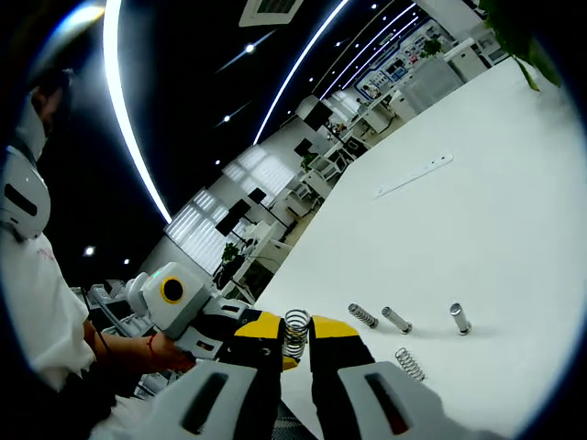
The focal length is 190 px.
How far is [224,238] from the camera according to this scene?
15.064ft

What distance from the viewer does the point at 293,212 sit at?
5287 millimetres

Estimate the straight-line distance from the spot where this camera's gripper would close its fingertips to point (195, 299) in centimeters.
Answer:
13.2

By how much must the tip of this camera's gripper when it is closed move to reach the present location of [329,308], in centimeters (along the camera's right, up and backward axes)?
(6.2, -10.6, -24.5)

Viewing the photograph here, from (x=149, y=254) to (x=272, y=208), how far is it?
11.555ft

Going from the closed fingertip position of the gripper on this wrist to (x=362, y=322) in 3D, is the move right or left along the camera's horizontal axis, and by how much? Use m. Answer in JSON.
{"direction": "right", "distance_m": 0.091}

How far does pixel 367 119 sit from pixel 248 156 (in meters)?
3.585

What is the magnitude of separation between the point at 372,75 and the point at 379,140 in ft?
10.401

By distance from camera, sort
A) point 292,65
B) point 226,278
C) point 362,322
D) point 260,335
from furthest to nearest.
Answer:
point 292,65
point 226,278
point 362,322
point 260,335

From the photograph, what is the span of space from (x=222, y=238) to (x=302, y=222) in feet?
6.746

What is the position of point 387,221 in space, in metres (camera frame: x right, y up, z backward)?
(0.212, 0.013, -0.421)

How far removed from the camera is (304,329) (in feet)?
0.342

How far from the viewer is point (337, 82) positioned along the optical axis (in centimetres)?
508.6

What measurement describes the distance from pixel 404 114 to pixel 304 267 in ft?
8.162

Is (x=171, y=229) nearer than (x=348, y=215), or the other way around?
(x=348, y=215)

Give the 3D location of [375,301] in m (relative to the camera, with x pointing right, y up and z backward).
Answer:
(0.129, -0.122, -0.284)

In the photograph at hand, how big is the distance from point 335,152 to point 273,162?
2344 mm

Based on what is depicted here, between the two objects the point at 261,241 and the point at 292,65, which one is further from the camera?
the point at 292,65

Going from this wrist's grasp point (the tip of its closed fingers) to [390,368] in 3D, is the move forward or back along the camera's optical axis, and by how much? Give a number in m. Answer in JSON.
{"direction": "back", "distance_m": 0.077}

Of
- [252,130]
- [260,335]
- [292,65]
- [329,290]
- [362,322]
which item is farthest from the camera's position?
[252,130]

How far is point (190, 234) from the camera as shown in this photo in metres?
4.290

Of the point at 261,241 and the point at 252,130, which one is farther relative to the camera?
the point at 252,130

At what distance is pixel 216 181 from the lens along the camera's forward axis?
4.826m

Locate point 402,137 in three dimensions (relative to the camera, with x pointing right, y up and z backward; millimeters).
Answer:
(477, 407, -720)

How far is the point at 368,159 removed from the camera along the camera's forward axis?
0.949 meters

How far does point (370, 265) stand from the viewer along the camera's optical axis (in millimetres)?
366

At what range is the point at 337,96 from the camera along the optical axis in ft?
17.157
